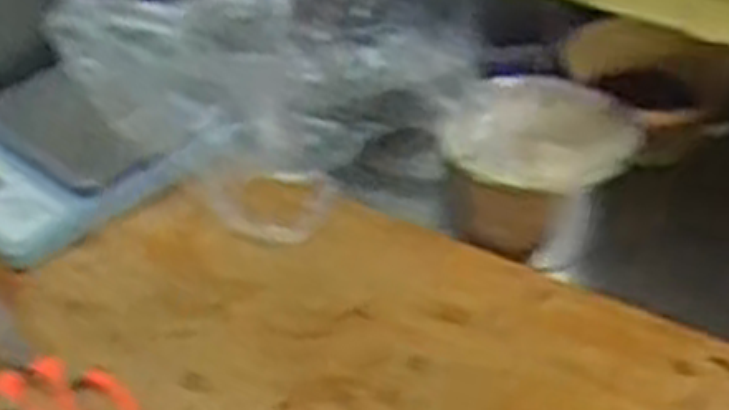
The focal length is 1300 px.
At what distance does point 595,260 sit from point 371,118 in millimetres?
198

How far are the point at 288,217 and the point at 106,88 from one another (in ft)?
0.575

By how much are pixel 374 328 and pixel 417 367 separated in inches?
1.89

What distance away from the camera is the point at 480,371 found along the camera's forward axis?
2.920ft

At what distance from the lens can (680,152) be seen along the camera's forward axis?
107.8 centimetres

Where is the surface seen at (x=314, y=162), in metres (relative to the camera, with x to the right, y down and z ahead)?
(-0.038, -0.032, 1.006)

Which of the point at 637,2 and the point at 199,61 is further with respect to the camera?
the point at 199,61

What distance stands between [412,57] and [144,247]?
0.242 metres

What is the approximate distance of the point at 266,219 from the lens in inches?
39.20

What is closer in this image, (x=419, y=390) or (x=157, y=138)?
(x=419, y=390)

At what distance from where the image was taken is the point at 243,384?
34.85 inches

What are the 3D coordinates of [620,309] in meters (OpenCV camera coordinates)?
(0.188, 0.078, 0.969)

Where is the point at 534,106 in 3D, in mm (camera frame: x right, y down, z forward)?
(138, -80, 1078)

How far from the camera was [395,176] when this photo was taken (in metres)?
1.014

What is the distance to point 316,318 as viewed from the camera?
3.048 feet

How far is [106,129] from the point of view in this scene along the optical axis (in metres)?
0.993

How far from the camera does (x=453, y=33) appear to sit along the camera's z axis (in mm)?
987

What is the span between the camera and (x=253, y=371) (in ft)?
2.928

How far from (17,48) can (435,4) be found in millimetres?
460

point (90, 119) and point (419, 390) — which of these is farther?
point (90, 119)

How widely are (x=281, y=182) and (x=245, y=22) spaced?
127mm
